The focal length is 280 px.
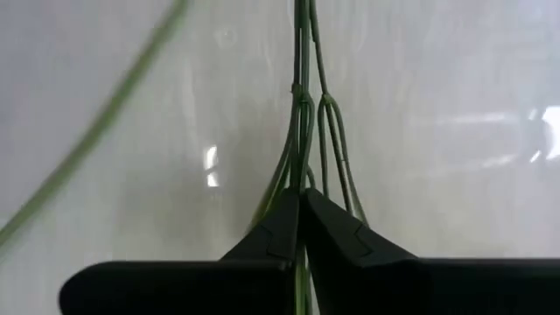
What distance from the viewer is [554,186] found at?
0.570 feet

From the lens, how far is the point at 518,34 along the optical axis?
17.1 centimetres

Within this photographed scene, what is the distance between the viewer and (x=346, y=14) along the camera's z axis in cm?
16.2

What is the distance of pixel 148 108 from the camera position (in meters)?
0.15

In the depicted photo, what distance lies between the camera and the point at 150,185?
0.502 feet

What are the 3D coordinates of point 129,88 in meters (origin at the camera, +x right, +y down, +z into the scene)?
(-0.080, -0.036, 0.152)

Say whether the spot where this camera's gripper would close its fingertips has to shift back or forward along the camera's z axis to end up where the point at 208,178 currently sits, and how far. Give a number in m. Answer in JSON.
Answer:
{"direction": "forward", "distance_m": 0.047}

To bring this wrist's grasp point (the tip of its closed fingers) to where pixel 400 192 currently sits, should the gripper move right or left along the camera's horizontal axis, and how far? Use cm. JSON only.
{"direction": "right", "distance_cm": 6.0}

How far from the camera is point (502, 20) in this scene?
0.17 m

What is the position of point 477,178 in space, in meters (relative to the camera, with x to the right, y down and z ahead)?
(0.120, 0.014, 0.169)

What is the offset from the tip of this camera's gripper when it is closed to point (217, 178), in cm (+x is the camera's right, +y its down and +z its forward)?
(-4.4, -0.6, 4.7)

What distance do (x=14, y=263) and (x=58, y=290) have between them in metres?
0.03

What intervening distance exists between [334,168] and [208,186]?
0.07 metres

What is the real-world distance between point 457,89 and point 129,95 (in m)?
0.19

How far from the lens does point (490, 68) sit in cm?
17.0

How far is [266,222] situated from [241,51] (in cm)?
11.3

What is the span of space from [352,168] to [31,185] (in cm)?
17.3

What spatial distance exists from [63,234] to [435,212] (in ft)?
0.68

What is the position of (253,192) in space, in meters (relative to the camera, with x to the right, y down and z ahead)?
(-0.014, 0.021, 0.158)

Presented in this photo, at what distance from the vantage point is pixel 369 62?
0.16 metres

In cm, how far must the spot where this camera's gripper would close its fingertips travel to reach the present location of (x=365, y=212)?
6.8

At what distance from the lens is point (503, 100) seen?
17.1 cm
